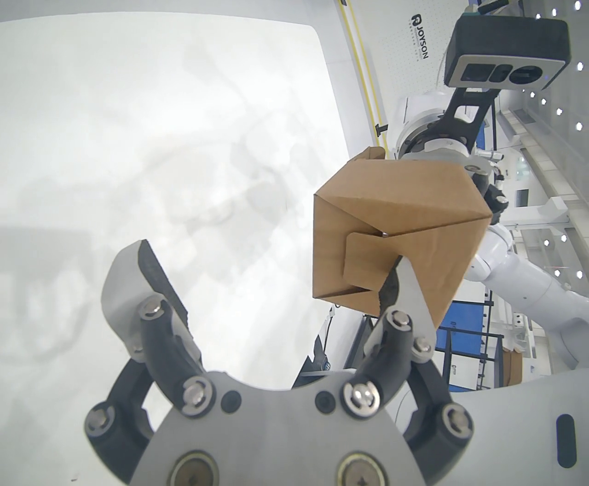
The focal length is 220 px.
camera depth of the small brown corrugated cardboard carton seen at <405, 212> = 105 millimeters.
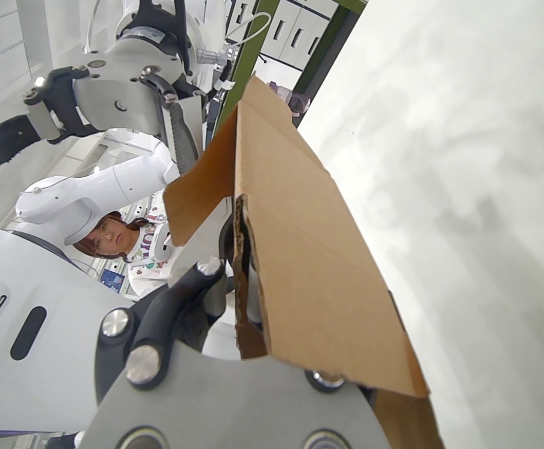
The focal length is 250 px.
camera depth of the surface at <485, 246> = 202 millimeters.
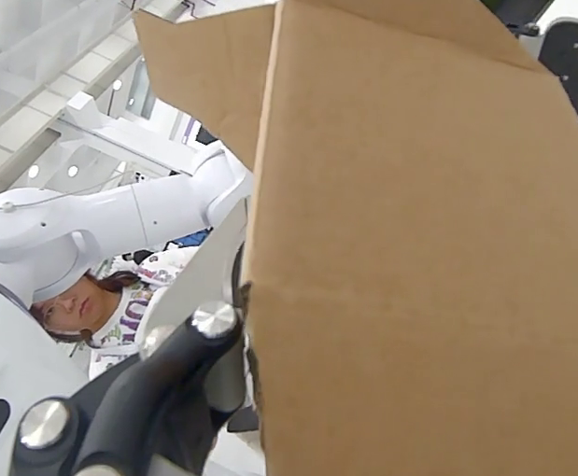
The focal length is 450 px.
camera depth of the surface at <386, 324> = 65 millimeters.
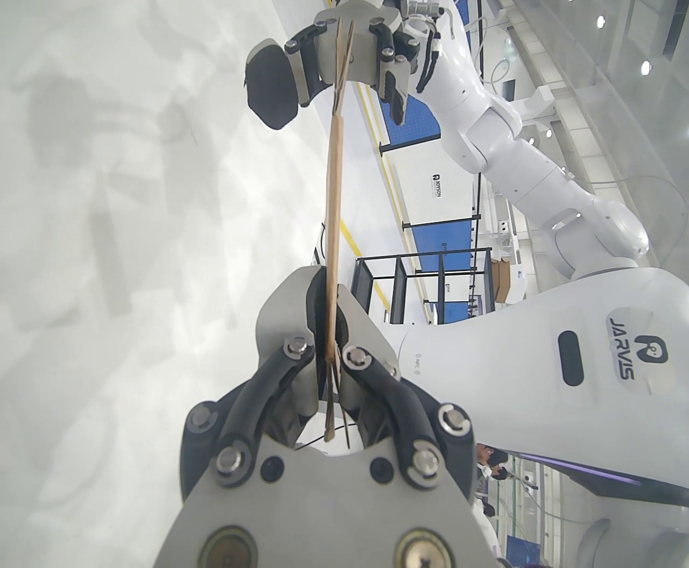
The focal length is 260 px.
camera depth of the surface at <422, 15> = 222 millimeters.
